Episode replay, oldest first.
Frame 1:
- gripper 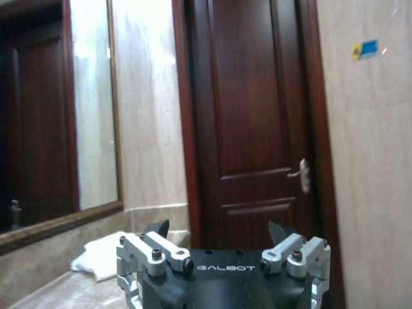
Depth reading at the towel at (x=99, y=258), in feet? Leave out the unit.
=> 2.7
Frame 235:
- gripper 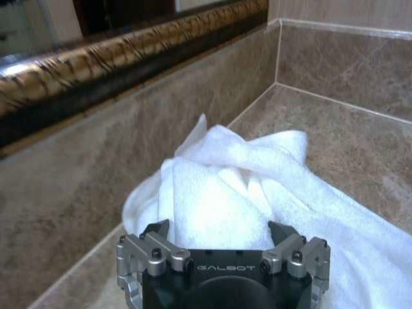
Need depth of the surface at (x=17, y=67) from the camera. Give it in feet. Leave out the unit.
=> 0.5
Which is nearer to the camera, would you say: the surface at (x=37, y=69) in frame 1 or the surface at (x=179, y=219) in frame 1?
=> surface at (x=179, y=219) in frame 1
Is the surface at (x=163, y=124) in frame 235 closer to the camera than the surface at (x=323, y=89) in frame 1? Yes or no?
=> Yes
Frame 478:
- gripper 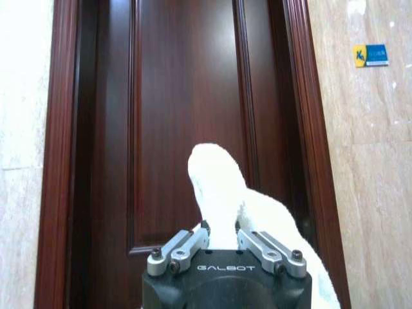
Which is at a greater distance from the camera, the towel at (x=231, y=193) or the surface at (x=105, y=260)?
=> surface at (x=105, y=260)
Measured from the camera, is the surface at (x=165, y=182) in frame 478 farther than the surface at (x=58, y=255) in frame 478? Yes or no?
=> Yes
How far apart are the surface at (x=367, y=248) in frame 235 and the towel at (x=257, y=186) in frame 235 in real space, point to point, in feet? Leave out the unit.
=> 0.3
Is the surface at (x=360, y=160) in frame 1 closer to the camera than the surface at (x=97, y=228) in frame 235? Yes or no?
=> No
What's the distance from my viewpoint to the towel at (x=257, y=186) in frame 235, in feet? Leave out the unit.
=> 0.8
